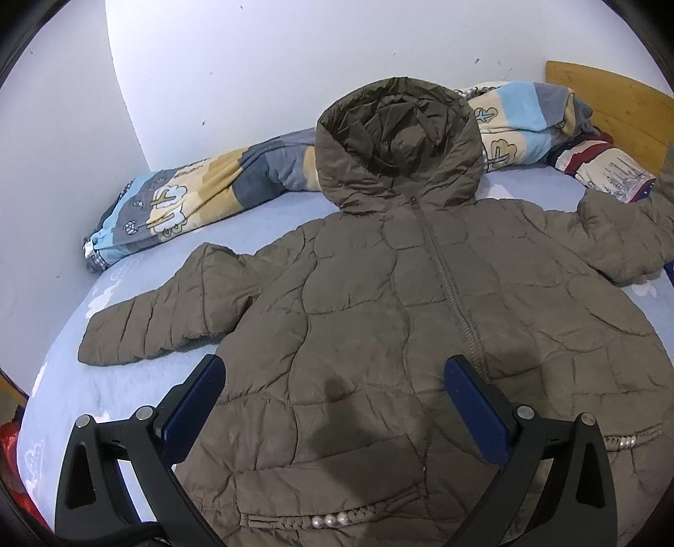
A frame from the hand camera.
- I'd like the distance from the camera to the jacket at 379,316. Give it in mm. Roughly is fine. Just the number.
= 238
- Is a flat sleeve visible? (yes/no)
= Yes
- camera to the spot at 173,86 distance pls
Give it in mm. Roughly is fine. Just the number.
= 661
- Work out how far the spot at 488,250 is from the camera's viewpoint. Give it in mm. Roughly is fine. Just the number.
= 270
